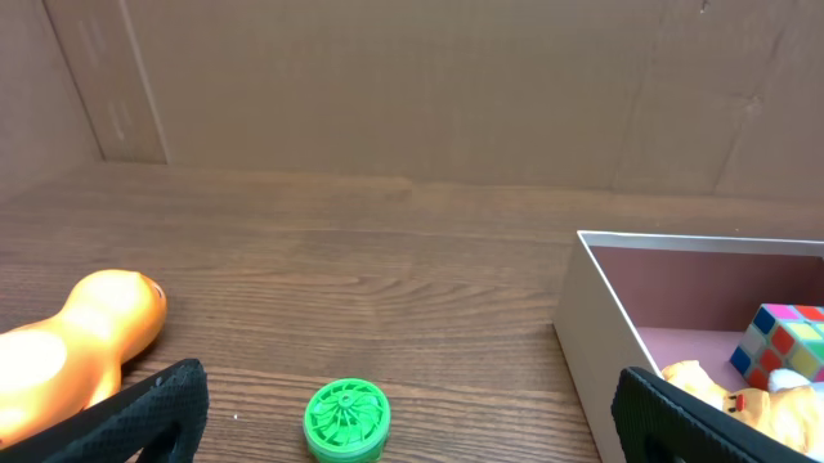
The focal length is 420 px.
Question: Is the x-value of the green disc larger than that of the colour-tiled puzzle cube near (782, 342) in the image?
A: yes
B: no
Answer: B: no

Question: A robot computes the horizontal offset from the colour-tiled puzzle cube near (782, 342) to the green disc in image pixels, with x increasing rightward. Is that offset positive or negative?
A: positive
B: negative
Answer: B: negative

